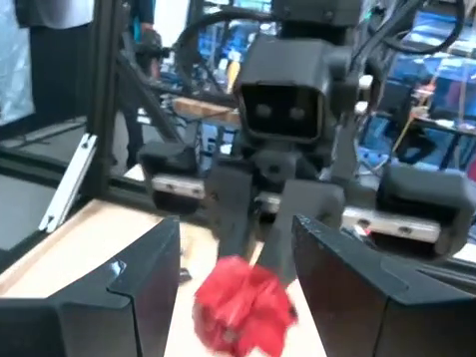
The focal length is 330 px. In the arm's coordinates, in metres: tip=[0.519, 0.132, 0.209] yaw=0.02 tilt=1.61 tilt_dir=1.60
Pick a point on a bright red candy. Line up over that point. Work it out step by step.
Bright red candy: pixel (251, 327)
Going straight down, the gripper lands: below the image
Error right in the image ≈ 0.011 m
Error up in the image ≈ -0.001 m
Image right, in the arm's axes = (cos(yaw), sin(yaw)) = (cos(0.02), sin(0.02)) = (1.000, 0.020)
Image up, in the arm's axes = (-sin(yaw), cos(yaw)) = (-0.020, 1.000)
Move = error right × image right + error up × image up = 0.011 × (1.000, 0.020) + (-0.001) × (-0.020, 1.000) = (0.011, -0.001) m
Goal = tip + move = (0.519, 0.132) + (0.011, -0.001) = (0.530, 0.131) m
Distance to move = √(0.011² + (-0.001)²) = 0.011 m
Lined up before the move (within 0.02 m)? 0.011 < 0.02, so yes
